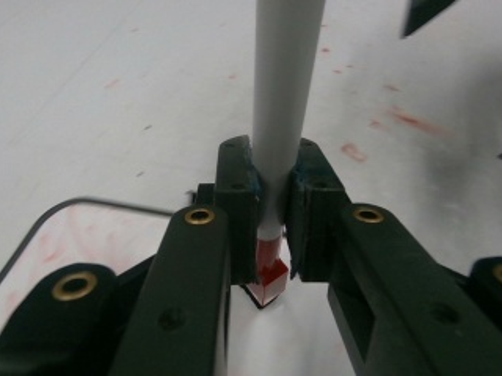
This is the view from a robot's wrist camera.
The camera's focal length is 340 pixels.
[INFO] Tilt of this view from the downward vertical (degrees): 38°
